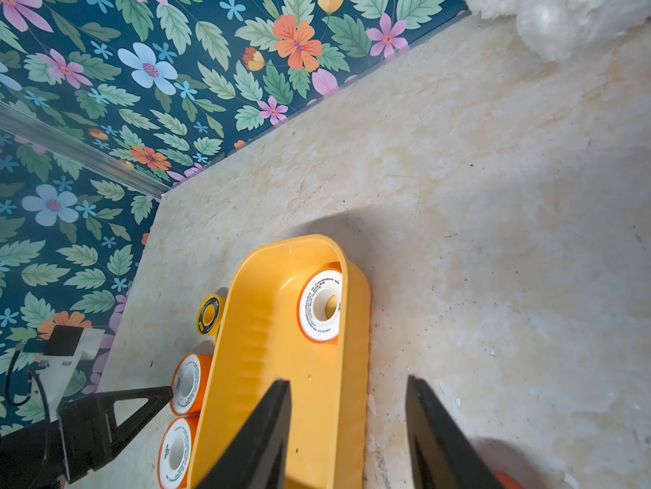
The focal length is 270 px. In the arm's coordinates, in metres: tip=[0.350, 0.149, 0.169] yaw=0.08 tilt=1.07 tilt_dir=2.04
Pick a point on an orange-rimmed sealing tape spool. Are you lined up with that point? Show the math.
Orange-rimmed sealing tape spool: at (190, 377)
Where the gripper would land if lowered vertically: (458, 395)
Gap right in the picture ~ -0.340 m
Gap up in the picture ~ 0.015 m
Picture right, in the arm's axes = (cos(yaw), sin(yaw)) = (cos(0.08), sin(0.08)) = (0.997, 0.080)
Picture up, in the arm's axes = (-sin(yaw), cos(yaw)) = (-0.080, 0.997)
Move = gap right * picture right + gap up * picture up = -0.340 * (0.997, 0.080) + 0.015 * (-0.080, 0.997) = (-0.340, -0.012) m
New position = tip + move = (0.350, 0.149) + (-0.340, -0.012) = (0.010, 0.137) m
Length of the move = sqrt((-0.340)**2 + (-0.012)**2) = 0.340 m
Lined up (within 0.02 m)? 0.340 >= 0.02, so no
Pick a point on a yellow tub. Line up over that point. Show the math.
Yellow tub: at (263, 352)
Where the gripper would land if lowered vertically: (458, 395)
Gap right in the picture ~ -0.206 m
Gap up in the picture ~ 0.039 m
Picture right, in the arm's axes = (cos(yaw), sin(yaw)) = (cos(0.08), sin(0.08)) = (0.997, 0.080)
Picture up, in the arm's axes = (-sin(yaw), cos(yaw)) = (-0.080, 0.997)
Move = gap right * picture right + gap up * picture up = -0.206 * (0.997, 0.080) + 0.039 * (-0.080, 0.997) = (-0.209, 0.022) m
New position = tip + move = (0.350, 0.149) + (-0.209, 0.022) = (0.141, 0.171) m
Length of the move = sqrt((-0.209)**2 + 0.022**2) = 0.210 m
Lined up to begin with (within 0.02 m)? 0.210 >= 0.02, so no
